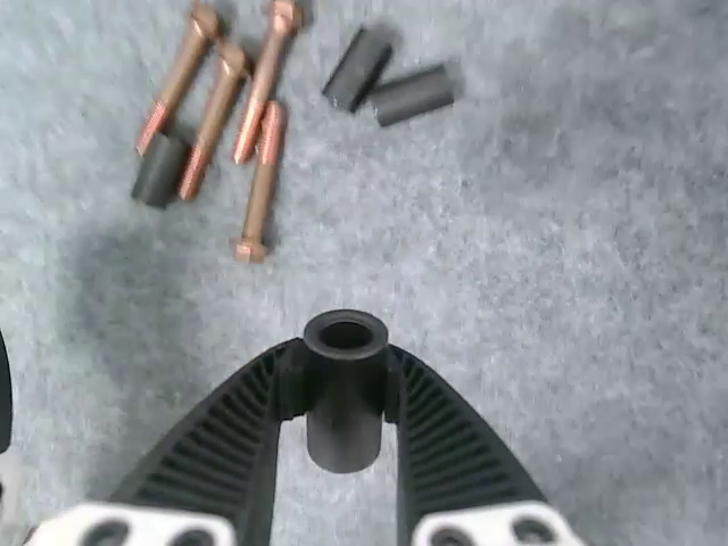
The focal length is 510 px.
Q1. Which would the camera see as farther away: the spot at (507, 57) or the upright black sleeve near (344, 427)?
A1. the spot at (507, 57)

Q2. Looking at this photo, what's the depth of the spot at (554, 93)? Measure in centimeters.
A2. 22.6 centimetres

Q3. camera to the spot at (400, 27) distance pls
Measure in centimeters.
A3. 23.0 centimetres

Q4. From this vantage point, how far off is the spot at (354, 123)? Measure in centimeters.
A4. 23.9 centimetres

